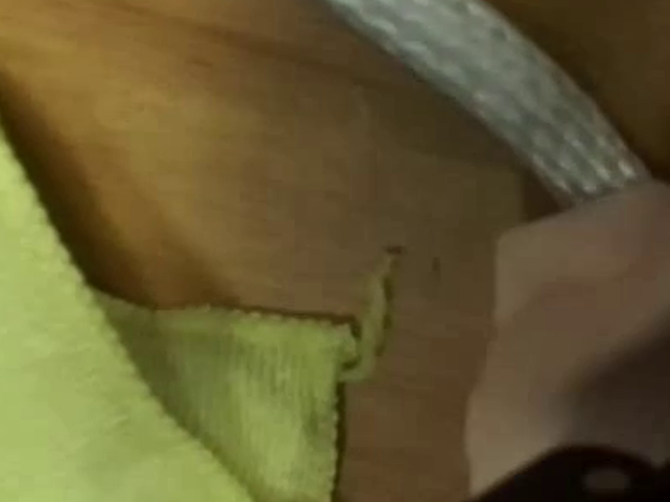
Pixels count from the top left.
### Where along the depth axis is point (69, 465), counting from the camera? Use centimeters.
19.1 centimeters, roughly.

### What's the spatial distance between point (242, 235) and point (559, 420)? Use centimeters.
It's about 5.7 centimeters.

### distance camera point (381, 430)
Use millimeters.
About 207 millimeters from the camera.

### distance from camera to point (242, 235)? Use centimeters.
That's 19.5 centimeters.

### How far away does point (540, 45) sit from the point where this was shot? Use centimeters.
Depth: 17.3 centimeters.

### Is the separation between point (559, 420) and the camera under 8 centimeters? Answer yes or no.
No

